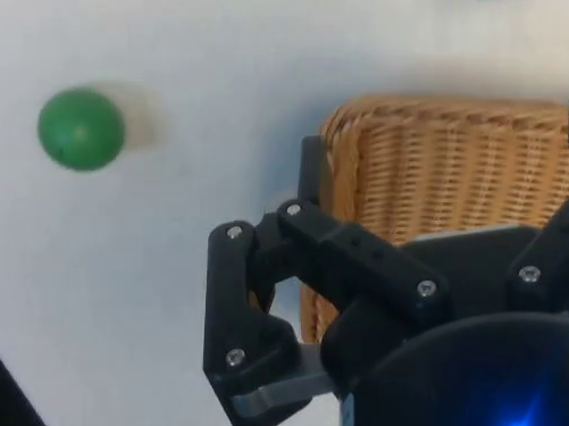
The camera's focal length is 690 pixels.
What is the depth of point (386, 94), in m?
0.40
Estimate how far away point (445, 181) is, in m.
0.42
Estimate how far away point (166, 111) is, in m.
0.40
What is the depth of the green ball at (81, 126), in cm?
38.0
